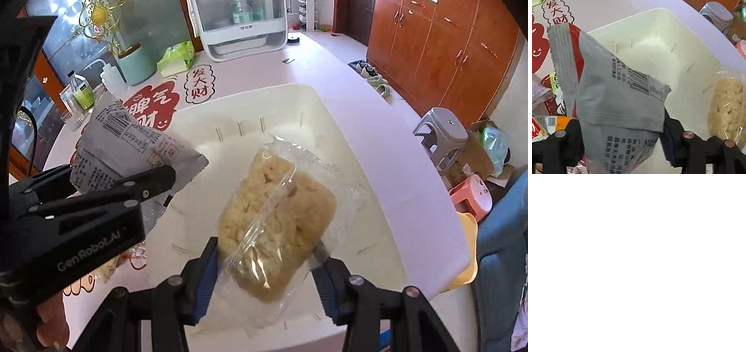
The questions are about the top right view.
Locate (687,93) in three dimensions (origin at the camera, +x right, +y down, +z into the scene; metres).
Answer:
(0.102, 0.014, 0.294)

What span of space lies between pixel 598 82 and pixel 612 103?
12mm

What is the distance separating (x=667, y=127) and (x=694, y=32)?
0.371 meters

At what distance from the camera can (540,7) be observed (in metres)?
0.360

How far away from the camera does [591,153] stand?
0.067m

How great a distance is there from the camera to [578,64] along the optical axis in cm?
7.3

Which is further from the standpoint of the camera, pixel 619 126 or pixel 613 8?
pixel 613 8

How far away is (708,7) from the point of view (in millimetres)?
1031

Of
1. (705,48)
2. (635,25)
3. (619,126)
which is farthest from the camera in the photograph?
(635,25)

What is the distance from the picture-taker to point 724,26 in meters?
1.052

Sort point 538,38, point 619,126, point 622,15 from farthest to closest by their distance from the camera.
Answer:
point 622,15 > point 538,38 > point 619,126

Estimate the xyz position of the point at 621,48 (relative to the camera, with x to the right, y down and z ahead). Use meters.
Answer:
(-0.037, -0.082, 0.304)

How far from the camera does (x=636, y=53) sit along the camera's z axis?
31.7cm

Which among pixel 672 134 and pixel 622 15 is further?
pixel 622 15

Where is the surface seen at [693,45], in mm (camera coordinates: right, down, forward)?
(110, -79, 267)

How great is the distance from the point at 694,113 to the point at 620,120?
0.247 metres

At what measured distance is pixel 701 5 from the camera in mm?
1520

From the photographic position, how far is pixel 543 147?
0.063m

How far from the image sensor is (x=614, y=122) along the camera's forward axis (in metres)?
0.066

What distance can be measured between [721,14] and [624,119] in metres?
1.350

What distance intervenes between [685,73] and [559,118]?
0.264m

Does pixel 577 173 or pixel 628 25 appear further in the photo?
pixel 628 25

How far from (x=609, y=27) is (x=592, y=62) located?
0.194m
